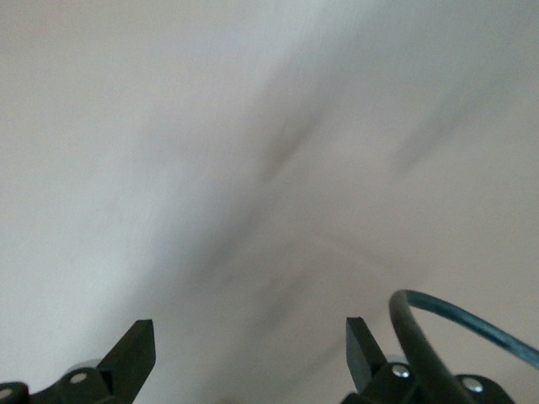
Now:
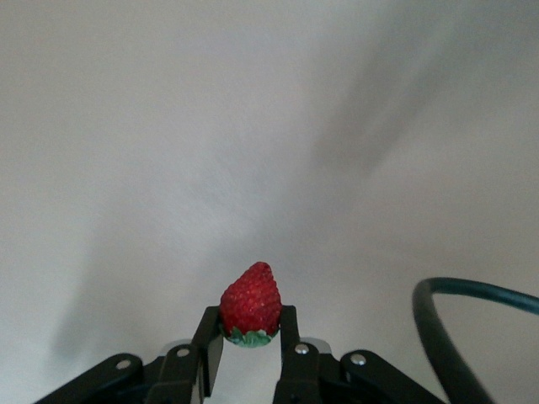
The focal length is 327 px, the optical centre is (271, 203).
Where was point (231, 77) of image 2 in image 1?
[166, 303]
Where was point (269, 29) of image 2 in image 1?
[202, 279]
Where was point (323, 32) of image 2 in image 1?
[244, 287]
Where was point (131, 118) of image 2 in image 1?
[71, 317]
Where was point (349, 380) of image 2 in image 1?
on the gripper
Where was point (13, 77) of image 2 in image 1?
out of view
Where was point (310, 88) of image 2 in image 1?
[230, 319]
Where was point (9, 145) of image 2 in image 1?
out of view
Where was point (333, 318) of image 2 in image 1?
out of view
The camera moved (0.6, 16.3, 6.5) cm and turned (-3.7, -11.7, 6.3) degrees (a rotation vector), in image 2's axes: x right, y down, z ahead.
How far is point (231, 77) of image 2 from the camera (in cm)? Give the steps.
Same point in image 1: (166, 303)
Lens distortion: small
Without the rotation = (166, 303) rotated by (3.7, 11.7, -6.3) degrees = (247, 284)
Disparity in y = 284 - 77 = 207 px
Pixels from centre = 284 - 203 = 81 px
Depth = (focal length × move down - pixels from centre × move ahead) / disparity = (327 × 16.3 - 81 × 6.5) / 207 = (5330.1 - 526.5) / 207 = 4803.6 / 207 = 23.2 cm
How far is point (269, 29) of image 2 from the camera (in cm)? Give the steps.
Same point in image 1: (202, 279)
Lens distortion: small
Without the rotation = (202, 279) rotated by (3.7, 11.7, -6.3) degrees = (277, 259)
Disparity in y = 259 - 29 = 230 px
Pixels from centre = 259 - 203 = 56 px
Depth = (focal length × move down - pixels from centre × move ahead) / disparity = (327 × 16.3 - 56 × 6.5) / 230 = (5330.1 - 364) / 230 = 4966.1 / 230 = 21.6 cm
